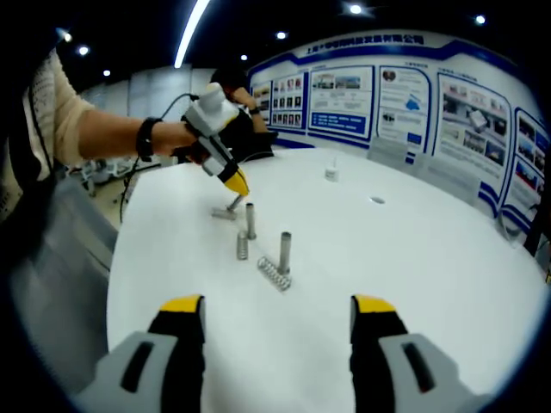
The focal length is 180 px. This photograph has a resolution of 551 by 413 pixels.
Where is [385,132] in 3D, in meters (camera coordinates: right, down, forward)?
(1.254, -0.950, 1.714)

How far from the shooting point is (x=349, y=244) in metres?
0.271

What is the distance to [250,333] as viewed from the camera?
14.4 cm

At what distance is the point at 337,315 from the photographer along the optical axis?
163 mm

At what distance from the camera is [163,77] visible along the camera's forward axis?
2.648 m

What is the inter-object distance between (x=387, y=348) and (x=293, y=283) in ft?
0.469

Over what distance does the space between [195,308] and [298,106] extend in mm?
3270

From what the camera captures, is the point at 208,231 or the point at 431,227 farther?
the point at 431,227

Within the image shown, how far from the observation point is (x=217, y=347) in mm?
126

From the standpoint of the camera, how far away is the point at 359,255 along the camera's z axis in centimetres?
24.9

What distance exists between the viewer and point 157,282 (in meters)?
0.181

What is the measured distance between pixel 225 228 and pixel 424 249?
369mm

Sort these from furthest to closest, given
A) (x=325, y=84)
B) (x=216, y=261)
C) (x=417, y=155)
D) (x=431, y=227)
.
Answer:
1. (x=325, y=84)
2. (x=417, y=155)
3. (x=431, y=227)
4. (x=216, y=261)

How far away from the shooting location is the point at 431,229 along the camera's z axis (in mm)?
315

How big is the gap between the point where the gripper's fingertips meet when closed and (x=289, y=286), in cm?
7.8

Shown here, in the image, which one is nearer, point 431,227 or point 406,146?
point 431,227

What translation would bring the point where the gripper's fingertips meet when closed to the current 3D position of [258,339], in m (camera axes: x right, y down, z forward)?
(-0.023, 0.057, 0.014)

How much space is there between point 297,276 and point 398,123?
2154mm

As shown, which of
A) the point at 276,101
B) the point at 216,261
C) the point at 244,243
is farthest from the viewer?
the point at 276,101

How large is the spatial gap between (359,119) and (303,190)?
210.6cm

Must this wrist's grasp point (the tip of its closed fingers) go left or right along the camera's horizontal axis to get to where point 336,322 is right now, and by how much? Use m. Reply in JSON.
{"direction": "right", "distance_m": 0.055}

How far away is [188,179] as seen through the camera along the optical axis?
0.523 metres

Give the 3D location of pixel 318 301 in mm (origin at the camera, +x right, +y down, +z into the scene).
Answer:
(44, 99, 181)

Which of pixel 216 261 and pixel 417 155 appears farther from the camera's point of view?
pixel 417 155

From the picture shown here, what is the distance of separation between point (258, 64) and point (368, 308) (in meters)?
4.844

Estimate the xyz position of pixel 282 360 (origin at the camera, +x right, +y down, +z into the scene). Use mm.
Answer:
(4, 130, 121)

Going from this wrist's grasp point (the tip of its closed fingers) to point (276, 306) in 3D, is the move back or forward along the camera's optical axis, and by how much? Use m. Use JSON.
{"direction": "forward", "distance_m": 0.049}
